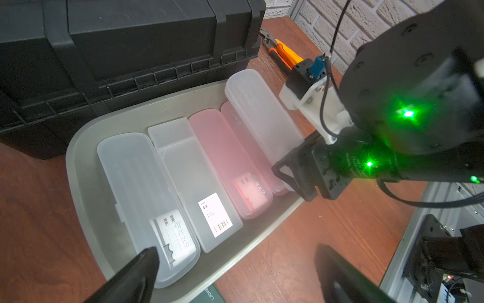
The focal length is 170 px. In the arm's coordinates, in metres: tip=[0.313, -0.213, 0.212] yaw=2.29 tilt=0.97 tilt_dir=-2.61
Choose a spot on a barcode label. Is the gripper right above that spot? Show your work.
Barcode label: pixel (212, 208)
Going straight down, the gripper lands at: (206, 250)
Gap right in the image ≈ 0.005 m
Gap up in the image ≈ 0.054 m
Image right, in the arm's axes = (cos(yaw), sin(yaw)) = (cos(2.29), sin(2.29)) = (-0.659, 0.752)
Image up, in the arm's axes = (-sin(yaw), cos(yaw)) = (-0.752, -0.659)
Move = gap right · image right + gap up · image up = 0.005 · (-0.659, 0.752) + 0.054 · (-0.752, -0.659) = (-0.044, -0.032) m
Target = tip + move = (0.313, -0.213) + (-0.044, -0.032) = (0.269, -0.245) m
Length of the move = √((-0.044)² + (-0.032)²) = 0.054 m
Lined up (within 0.02 m)? 0.054 ≥ 0.02, so no
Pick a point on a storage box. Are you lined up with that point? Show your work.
Storage box: pixel (104, 230)
Going straight down, the gripper lands at: (206, 250)
Gap right in the image ≈ -0.125 m
Gap up in the image ≈ 0.019 m
Image right, in the arm's axes = (cos(yaw), sin(yaw)) = (cos(2.29), sin(2.29)) = (-0.659, 0.752)
Image up, in the arm's axes = (-sin(yaw), cos(yaw)) = (-0.752, -0.659)
Move = gap right · image right + gap up · image up = -0.125 · (-0.659, 0.752) + 0.019 · (-0.752, -0.659) = (0.068, -0.107) m
Target = tip + move = (0.313, -0.213) + (0.068, -0.107) = (0.381, -0.320) m
Length of the move = √(0.068² + (-0.107)²) = 0.127 m
Lined up (within 0.02 m)? 0.127 ≥ 0.02, so no
